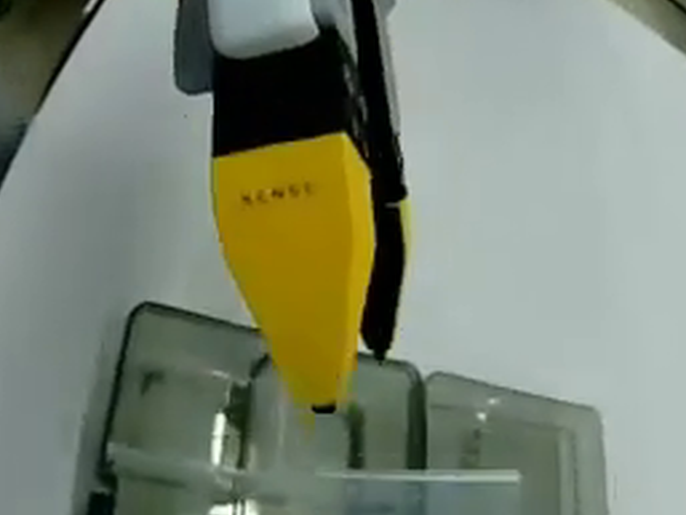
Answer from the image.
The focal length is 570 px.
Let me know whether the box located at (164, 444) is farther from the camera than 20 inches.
No.
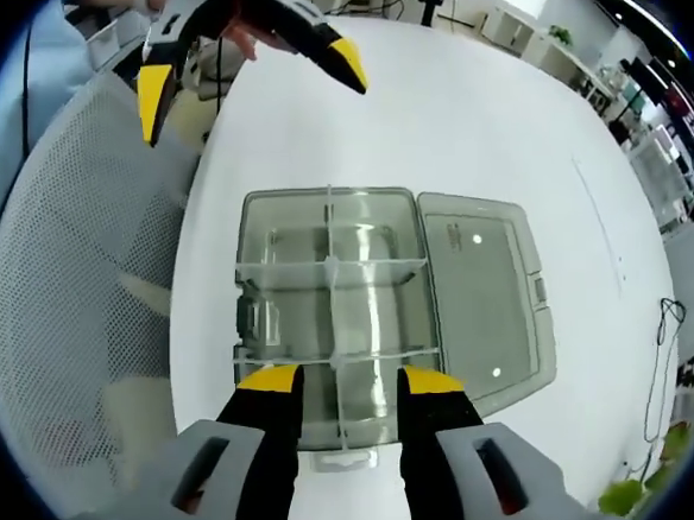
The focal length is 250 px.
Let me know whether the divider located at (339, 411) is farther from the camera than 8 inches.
No.
